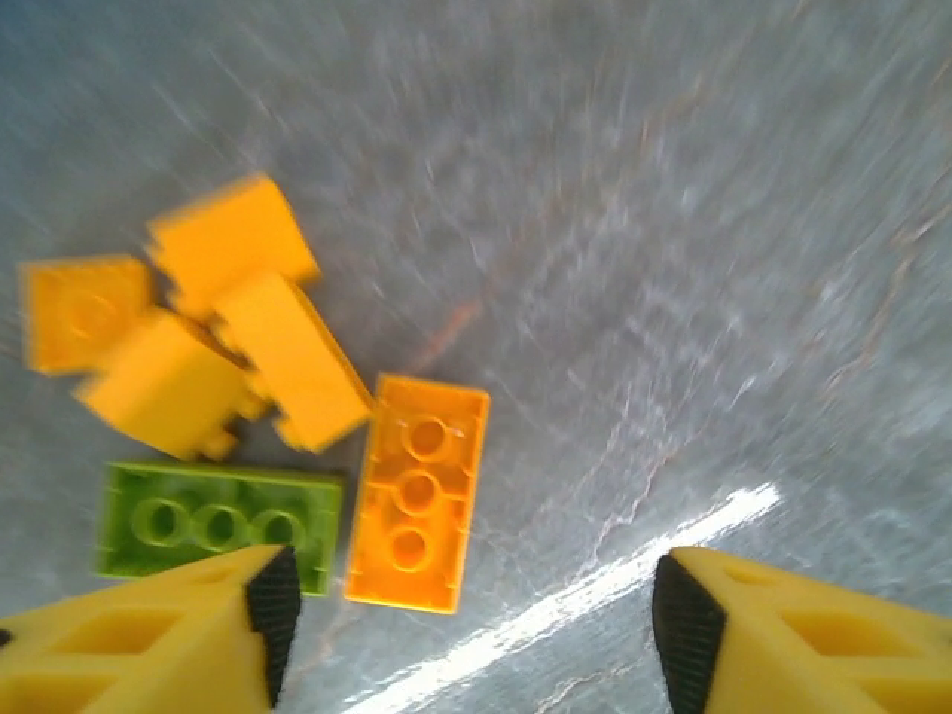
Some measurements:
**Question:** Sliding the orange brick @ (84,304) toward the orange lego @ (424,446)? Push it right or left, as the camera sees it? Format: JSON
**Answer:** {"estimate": "right"}

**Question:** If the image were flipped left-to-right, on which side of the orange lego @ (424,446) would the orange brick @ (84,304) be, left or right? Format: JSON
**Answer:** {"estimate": "right"}

